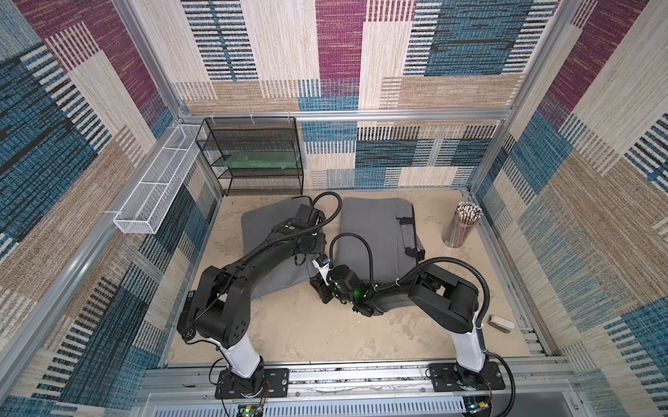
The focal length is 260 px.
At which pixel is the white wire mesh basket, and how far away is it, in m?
(141, 211), 0.713 m
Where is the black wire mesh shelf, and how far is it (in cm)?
(250, 155), 99.6 cm
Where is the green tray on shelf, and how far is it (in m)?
(262, 160), 0.951 m
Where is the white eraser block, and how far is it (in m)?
(503, 325), 0.815 m
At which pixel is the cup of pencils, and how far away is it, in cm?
(467, 214), 90.0 cm
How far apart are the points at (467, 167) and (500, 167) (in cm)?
14.4
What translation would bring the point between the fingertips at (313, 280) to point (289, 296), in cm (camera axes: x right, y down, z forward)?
-8.2, 5.6, -0.8
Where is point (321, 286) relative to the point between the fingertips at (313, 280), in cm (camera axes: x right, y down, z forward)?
3.3, -0.6, -10.0
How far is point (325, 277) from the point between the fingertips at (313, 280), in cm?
12.2
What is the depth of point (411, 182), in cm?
125.6
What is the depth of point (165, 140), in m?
0.852
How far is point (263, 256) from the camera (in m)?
0.554
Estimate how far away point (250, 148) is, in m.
1.087
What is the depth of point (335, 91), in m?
0.906
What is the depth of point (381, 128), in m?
1.034
